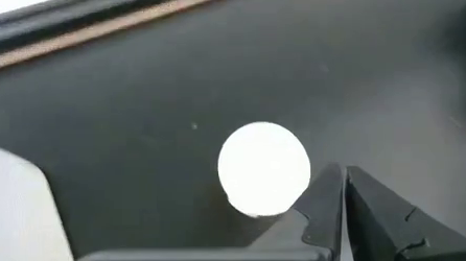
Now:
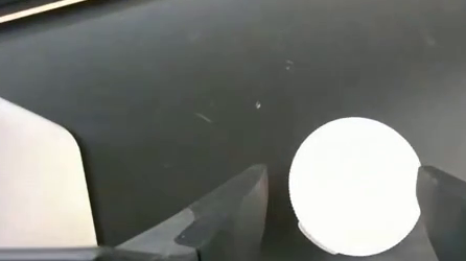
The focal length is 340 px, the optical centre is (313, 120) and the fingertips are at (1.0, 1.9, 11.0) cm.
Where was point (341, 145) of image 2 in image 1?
[253, 145]
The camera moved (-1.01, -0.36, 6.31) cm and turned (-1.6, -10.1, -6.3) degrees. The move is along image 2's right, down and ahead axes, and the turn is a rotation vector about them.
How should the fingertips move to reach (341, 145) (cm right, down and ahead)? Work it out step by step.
In image 1: (253, 145)
Lens distortion: small
With the camera's turn undone = (253, 145) rotated by (1.6, 10.1, 6.3) degrees = (312, 132)
Shift in x = 312 − 341 = -29 px
Pixels from centre = 312 − 313 = -1 px
Depth = (focal length × move right − pixels from centre × move ahead) ÷ shift = (340 × (-1.01) − (-1) × 6.31) ÷ (-29) = (-343.4 − (-6.31)) ÷ (-29) = -337.09 ÷ (-29) = 11.6 cm
Right of the camera = (x − centre x) × depth ÷ focal length = (341 − 313) × 11.6 ÷ 340 = 1.0 cm
Down from the camera = (y − centre y) × depth ÷ focal length = (145 − 120) × 11.6 ÷ 340 = 0.9 cm
Offset = (right, down, depth) − fingertips = (1.0, 0.9, 11.6) − (1.0, 1.9, 11.0) = (0.0, -1.0, 0.6) cm
Between the fingers? maybe
